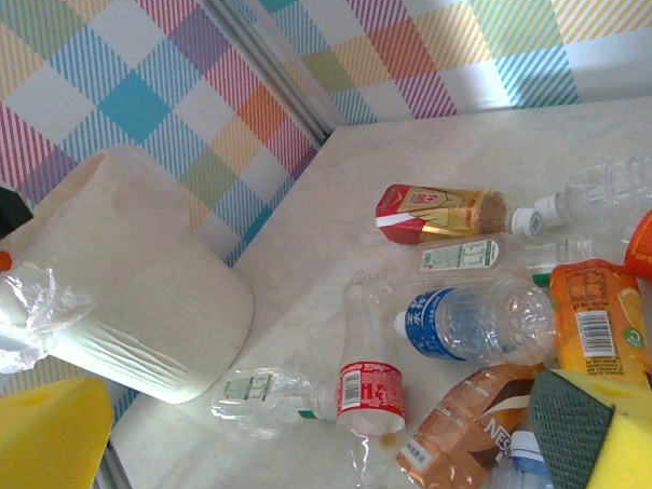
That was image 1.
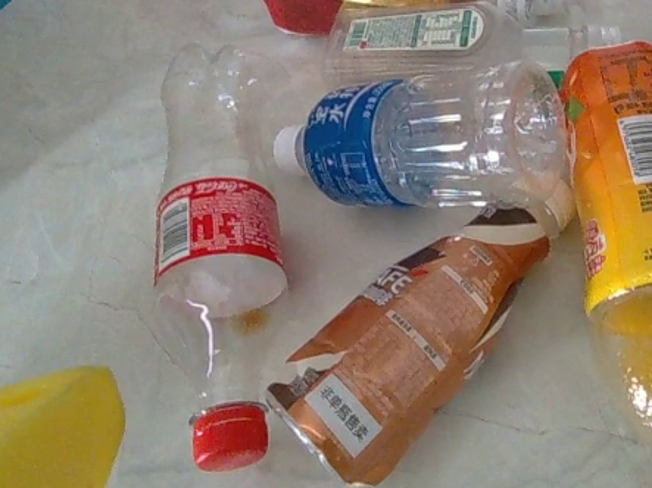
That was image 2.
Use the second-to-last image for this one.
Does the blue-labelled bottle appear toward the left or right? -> Right.
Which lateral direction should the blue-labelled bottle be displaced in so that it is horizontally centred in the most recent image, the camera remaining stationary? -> Left.
